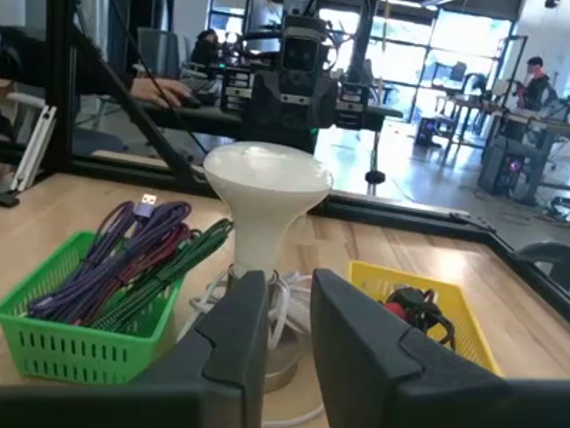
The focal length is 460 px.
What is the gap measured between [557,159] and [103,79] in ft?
14.043

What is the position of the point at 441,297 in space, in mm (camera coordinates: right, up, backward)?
(150, -81, -461)

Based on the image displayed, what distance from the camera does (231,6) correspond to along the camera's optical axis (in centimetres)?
424.7

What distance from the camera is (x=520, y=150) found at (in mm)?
4095

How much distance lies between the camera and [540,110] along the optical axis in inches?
164.87

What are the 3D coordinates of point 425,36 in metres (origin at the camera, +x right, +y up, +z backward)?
(1.314, 1.676, -4.453)

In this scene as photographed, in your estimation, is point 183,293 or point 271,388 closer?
point 271,388

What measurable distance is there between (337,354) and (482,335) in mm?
338

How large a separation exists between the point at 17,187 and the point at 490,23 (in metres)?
4.703

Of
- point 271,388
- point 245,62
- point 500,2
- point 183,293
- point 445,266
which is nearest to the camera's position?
point 271,388

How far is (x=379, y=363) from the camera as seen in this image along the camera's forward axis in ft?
0.221

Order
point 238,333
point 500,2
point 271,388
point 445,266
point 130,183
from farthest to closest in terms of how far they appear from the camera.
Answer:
point 500,2, point 130,183, point 445,266, point 271,388, point 238,333

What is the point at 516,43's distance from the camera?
14.325 ft

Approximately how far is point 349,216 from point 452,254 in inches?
6.54

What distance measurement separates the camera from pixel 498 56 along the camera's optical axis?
14.592 feet

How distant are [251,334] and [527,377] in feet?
1.493

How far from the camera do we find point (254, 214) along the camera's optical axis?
299 mm

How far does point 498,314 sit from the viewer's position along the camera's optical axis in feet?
1.808

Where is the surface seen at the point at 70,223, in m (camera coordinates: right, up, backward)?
(-0.269, -0.012, -0.560)

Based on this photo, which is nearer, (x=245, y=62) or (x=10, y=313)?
(x=10, y=313)

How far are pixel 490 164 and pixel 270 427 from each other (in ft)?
14.423

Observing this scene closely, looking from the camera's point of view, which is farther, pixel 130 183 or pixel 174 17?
pixel 174 17

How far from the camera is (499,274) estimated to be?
0.671m
